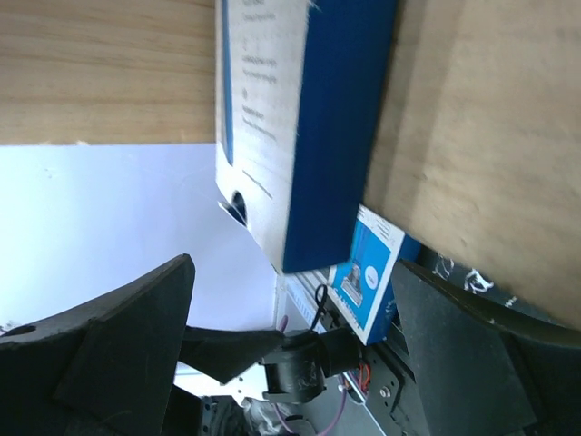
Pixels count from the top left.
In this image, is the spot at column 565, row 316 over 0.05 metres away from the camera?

Yes

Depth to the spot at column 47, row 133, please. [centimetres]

18.1 centimetres

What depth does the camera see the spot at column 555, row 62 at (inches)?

2.8 inches

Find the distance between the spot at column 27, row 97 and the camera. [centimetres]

17.3 centimetres

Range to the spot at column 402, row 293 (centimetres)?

13.5 centimetres

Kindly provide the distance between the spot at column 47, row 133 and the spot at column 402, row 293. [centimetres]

18.9 centimetres

